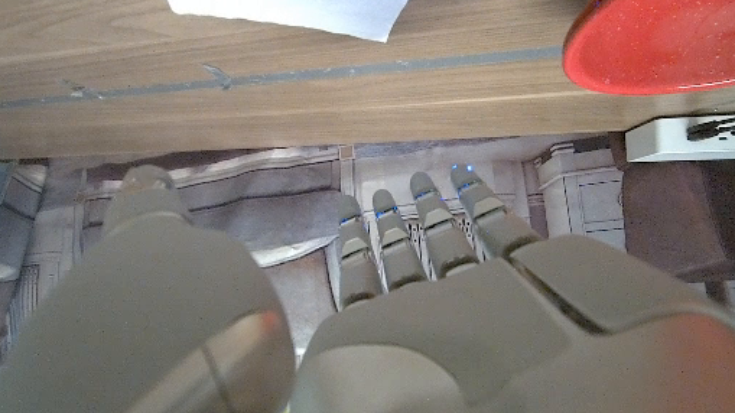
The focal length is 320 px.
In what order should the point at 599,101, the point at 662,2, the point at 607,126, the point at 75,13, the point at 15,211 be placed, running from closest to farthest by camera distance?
the point at 662,2
the point at 75,13
the point at 599,101
the point at 607,126
the point at 15,211

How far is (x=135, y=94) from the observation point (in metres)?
0.35

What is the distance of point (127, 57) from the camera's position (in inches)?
10.81

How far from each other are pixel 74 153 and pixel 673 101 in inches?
39.37

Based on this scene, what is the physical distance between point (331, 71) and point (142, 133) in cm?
37.1

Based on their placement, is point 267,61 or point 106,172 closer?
point 267,61

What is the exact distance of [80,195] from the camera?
68.7cm

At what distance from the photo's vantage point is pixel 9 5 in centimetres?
20.8

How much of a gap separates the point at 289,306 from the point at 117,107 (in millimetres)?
369

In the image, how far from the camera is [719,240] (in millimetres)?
504

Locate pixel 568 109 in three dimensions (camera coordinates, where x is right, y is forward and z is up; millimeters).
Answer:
(256, 415, 115)

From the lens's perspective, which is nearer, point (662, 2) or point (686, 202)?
point (662, 2)

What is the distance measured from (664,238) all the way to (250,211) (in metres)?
0.68

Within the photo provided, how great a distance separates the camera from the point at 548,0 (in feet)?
0.70

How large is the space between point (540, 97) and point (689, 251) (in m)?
0.37

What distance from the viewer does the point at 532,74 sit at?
1.045 ft

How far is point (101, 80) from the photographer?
12.42 inches

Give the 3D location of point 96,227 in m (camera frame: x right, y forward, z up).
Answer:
(-0.582, 0.674, -0.041)

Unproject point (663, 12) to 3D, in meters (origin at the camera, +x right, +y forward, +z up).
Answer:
(0.171, 0.188, 0.104)

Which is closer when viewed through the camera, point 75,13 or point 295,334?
point 75,13

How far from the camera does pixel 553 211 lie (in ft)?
1.74

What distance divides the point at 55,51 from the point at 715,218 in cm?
84.5

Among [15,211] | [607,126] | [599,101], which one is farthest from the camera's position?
[15,211]
